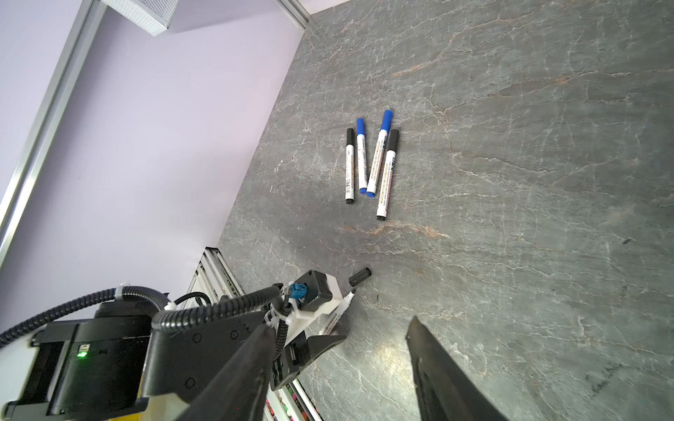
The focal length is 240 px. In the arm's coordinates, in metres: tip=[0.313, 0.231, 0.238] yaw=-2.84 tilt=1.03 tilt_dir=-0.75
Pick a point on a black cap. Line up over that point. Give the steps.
Black cap: at (391, 144)
Going straight down, the gripper lands at: (470, 313)
Error right in the picture ≈ -0.067 m
Error up in the picture ≈ 0.229 m
Picture right, in the arm's axes = (cos(yaw), sin(yaw)) = (cos(-2.84), sin(-2.84)) = (-0.955, -0.297)
Picture up, in the arm's axes = (-sin(yaw), cos(yaw)) = (0.297, -0.955)
Move = error right · picture right + error up · picture up = -0.067 · (-0.955, -0.297) + 0.229 · (0.297, -0.955) = (0.132, -0.199) m
Target = tip + move = (0.313, 0.231) + (0.132, -0.199) = (0.445, 0.032) m
Length of the move = √(0.132² + (-0.199)²) = 0.239 m
Lined up before moving (within 0.02 m)? 0.239 ≥ 0.02, so no
